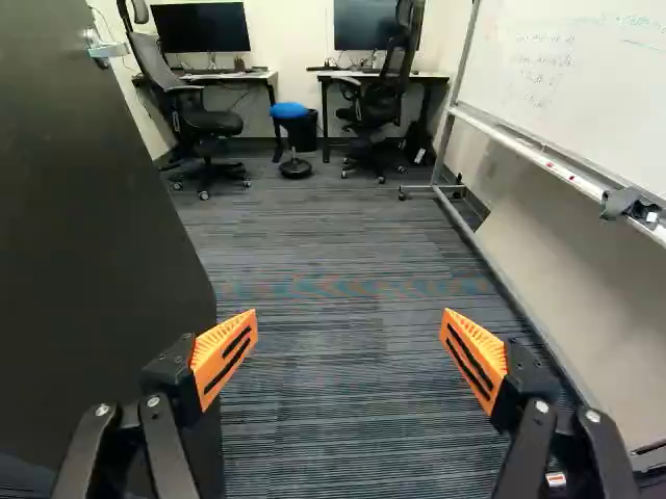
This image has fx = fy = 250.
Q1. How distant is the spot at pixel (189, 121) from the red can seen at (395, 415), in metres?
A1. I don't see a red can.

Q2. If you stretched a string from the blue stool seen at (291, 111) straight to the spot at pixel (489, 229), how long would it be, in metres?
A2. Straight line: 1.7 m.

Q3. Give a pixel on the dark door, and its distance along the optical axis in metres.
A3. (95, 250), 0.4 m

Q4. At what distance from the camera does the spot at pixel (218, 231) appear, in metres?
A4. Roughly 1.7 m.

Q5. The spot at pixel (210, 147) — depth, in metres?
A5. I'd estimate 1.9 m.

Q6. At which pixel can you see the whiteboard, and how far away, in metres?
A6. (584, 83), 0.8 m

